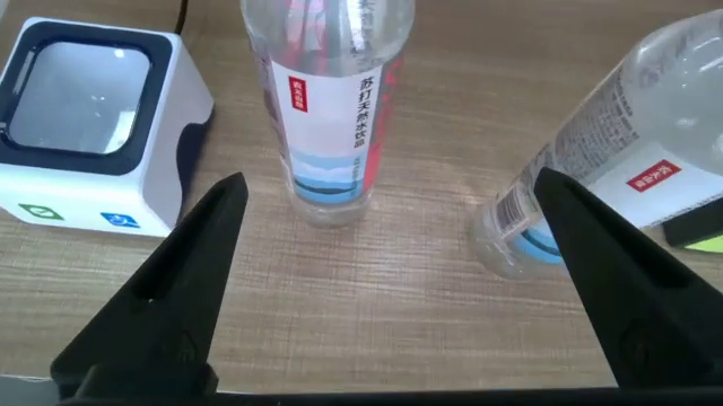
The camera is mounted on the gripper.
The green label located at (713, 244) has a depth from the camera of 25.0 centimetres.
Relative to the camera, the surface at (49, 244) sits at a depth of 23.2 centimetres.
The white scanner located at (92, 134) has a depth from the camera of 20.4 centimetres.
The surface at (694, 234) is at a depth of 25.2 centimetres.
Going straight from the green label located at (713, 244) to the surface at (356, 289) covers 24.6 centimetres.
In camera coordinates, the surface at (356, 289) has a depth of 24.1 centimetres.
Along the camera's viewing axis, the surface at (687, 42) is 10.8 centimetres out.
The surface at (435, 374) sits 22.3 centimetres from the camera.
